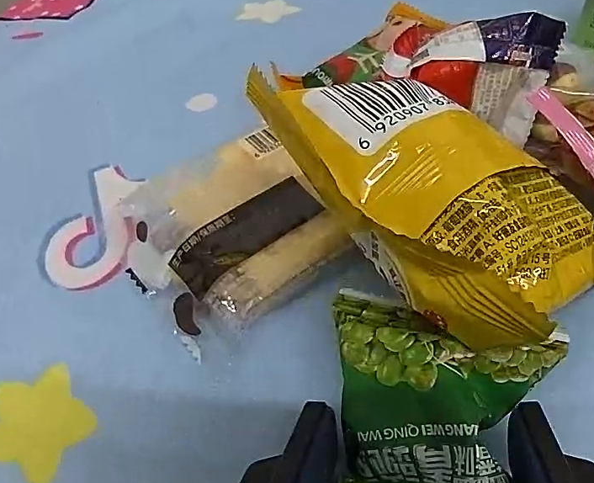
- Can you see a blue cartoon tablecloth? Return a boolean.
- true
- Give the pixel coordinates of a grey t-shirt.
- There isn't a grey t-shirt in this view.
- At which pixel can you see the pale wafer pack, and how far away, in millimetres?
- <243, 230>, 153 mm
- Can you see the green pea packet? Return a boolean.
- true
